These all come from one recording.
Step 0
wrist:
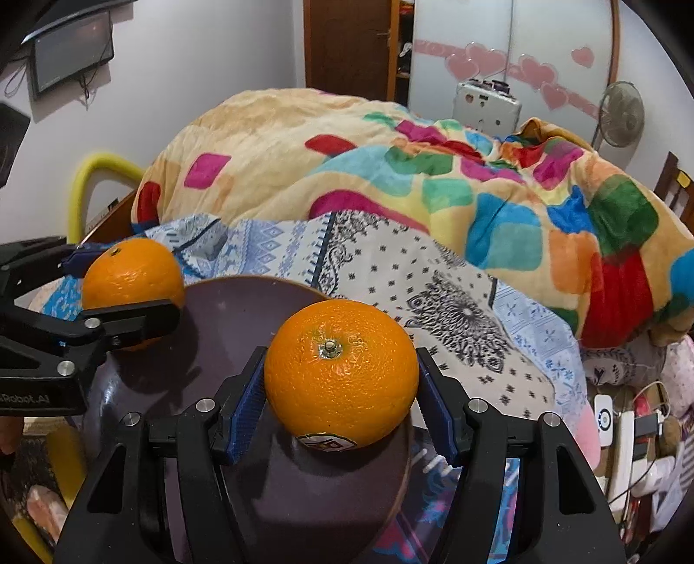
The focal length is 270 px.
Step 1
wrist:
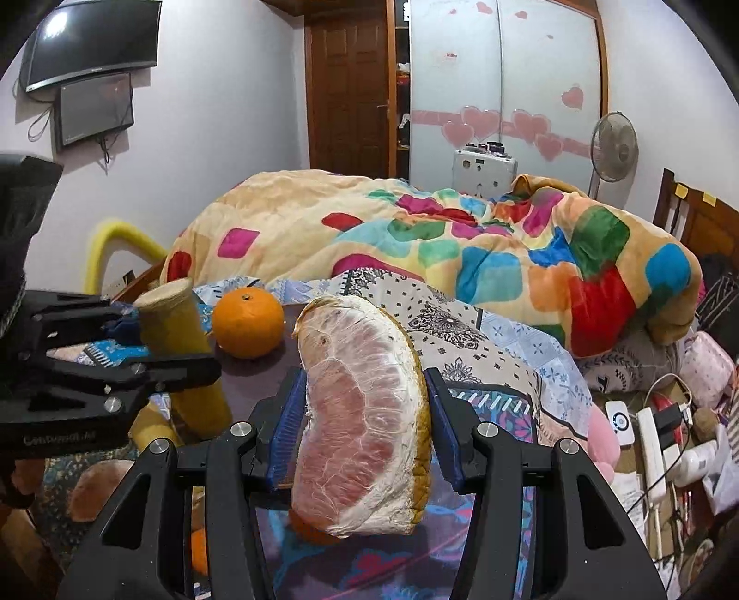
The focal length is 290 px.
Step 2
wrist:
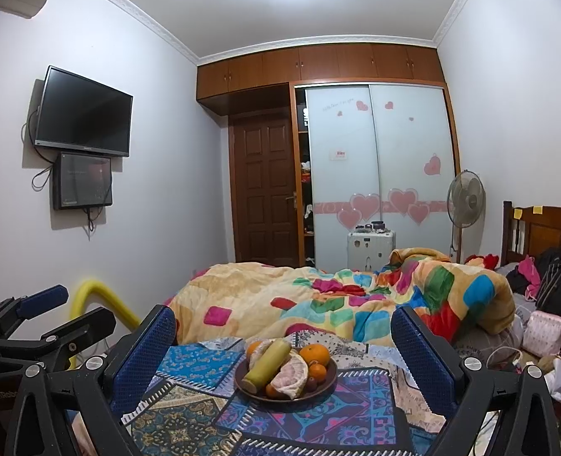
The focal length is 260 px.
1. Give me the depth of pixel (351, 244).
~1.920 m
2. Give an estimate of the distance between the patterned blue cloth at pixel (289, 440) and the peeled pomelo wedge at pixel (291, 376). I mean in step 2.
~0.119 m
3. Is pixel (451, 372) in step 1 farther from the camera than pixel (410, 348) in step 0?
yes
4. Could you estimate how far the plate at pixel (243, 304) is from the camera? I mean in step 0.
~0.169 m
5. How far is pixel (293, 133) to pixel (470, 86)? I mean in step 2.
~1.668 m
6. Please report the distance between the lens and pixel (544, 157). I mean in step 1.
~1.427 m
